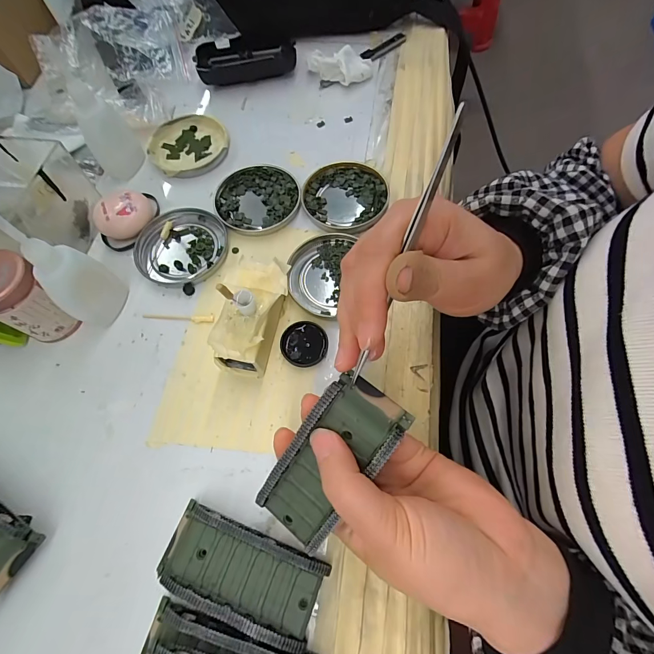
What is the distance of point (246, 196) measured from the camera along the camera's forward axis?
0.34 meters

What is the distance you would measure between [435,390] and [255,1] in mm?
506

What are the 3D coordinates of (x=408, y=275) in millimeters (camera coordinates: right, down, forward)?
(32, -20, 140)

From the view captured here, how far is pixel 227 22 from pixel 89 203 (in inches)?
11.64

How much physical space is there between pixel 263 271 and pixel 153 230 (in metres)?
0.13

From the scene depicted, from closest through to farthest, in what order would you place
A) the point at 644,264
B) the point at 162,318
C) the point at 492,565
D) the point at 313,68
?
the point at 492,565
the point at 644,264
the point at 162,318
the point at 313,68

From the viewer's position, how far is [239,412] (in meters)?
0.26

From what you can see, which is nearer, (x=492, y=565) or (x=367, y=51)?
(x=492, y=565)

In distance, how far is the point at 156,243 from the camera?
1.056 feet

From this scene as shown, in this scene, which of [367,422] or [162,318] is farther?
[162,318]

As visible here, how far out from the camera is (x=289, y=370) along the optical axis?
269 millimetres

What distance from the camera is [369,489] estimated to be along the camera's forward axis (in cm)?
16.2

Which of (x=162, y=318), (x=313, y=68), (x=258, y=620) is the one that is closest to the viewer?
(x=258, y=620)

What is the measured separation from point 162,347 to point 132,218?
122 mm

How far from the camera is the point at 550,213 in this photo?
0.21 metres

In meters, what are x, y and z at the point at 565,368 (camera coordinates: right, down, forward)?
(0.134, 0.024, 0.200)

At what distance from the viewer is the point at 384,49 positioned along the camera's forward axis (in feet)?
1.40

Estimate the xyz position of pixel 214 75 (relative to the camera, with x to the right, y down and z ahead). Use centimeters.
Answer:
(-12.8, -28.7, 40.4)

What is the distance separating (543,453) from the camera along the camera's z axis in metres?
0.21

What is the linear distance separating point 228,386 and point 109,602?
14.5cm

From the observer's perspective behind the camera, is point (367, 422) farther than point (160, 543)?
No

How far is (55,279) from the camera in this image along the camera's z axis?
0.789ft

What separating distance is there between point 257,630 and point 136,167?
0.40 metres
